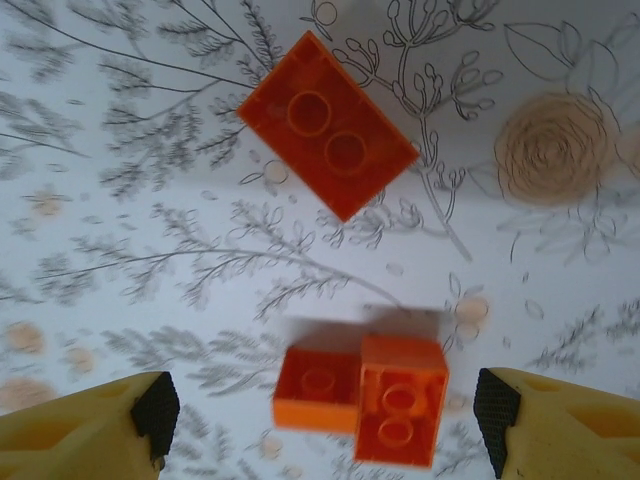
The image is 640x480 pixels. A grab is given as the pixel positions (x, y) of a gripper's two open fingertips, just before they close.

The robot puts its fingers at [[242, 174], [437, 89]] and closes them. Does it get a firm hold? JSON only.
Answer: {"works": true}

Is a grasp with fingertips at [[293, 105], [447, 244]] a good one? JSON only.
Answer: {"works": false, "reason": "finger_hits_object"}

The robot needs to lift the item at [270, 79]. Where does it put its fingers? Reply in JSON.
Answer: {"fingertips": [[275, 184], [391, 68]]}

